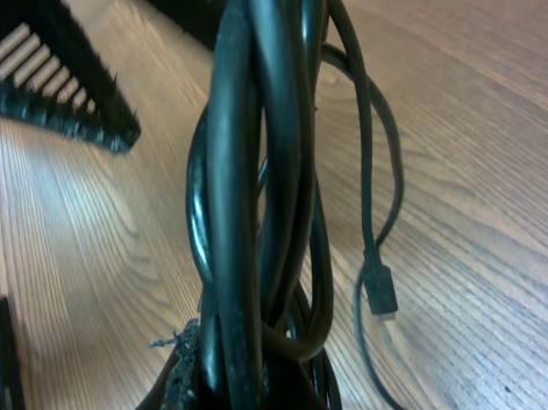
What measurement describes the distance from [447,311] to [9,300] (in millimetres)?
507

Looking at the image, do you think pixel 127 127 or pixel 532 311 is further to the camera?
pixel 532 311

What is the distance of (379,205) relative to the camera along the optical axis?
1.142 ft

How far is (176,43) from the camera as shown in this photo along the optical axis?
0.55 meters

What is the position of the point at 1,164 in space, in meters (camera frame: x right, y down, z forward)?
(-0.454, -0.068, 0.594)

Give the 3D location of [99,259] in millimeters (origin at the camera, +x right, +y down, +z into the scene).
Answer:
(-209, 66, 438)

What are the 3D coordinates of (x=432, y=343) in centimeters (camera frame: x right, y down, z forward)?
(11.9, 10.4, 29.3)

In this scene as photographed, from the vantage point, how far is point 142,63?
0.56m

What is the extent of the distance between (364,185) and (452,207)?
0.07 m

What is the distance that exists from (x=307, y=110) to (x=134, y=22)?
675 millimetres

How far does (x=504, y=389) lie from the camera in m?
0.27

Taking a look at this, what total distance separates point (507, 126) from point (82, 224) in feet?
1.57

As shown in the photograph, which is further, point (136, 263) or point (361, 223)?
point (136, 263)

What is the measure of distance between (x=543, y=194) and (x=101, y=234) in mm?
449

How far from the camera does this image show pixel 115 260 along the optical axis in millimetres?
429

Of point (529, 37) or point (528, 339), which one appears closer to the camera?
point (528, 339)

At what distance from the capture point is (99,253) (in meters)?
0.44

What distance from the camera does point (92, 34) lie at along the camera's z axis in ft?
2.15

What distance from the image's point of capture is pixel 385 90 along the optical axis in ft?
1.29

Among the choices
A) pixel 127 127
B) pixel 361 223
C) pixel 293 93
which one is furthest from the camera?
pixel 361 223

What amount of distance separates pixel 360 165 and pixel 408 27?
0.17m

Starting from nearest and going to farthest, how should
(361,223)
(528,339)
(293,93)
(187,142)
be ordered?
(293,93), (528,339), (361,223), (187,142)

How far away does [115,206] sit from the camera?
0.46 meters
